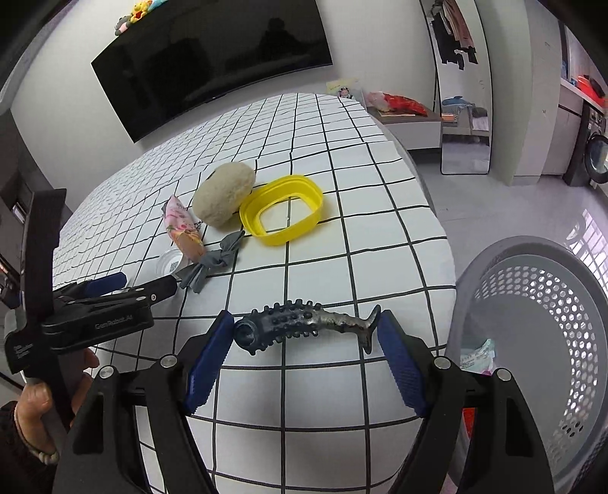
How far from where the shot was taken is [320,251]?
0.579ft

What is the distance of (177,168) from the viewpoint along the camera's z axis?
0.386 m

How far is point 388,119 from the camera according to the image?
3.491ft

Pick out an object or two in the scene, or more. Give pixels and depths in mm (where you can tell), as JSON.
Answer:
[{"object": "mirror", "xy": [459, 95]}, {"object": "grey perforated basket", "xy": [539, 342]}, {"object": "dark spiky fish-shaped toy", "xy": [304, 326], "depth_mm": 112}]

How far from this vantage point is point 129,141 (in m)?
1.214

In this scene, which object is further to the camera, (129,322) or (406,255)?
(406,255)

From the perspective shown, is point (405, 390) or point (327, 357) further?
point (327, 357)

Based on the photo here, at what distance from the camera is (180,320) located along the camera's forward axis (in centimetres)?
17.0

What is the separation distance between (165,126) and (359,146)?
5.208 ft

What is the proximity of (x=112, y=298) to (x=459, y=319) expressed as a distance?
24.4 cm

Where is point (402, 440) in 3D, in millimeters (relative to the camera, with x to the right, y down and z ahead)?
(52, 97, 89)

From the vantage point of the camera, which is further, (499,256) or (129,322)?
(499,256)

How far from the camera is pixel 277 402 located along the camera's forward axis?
11.8cm

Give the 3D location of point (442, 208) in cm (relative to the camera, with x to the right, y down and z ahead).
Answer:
(74.7, -27.9, 109.3)

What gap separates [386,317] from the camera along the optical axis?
0.348ft

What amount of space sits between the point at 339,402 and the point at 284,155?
11.10 inches

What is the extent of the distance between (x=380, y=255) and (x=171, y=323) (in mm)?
177

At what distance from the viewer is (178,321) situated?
0.170 m
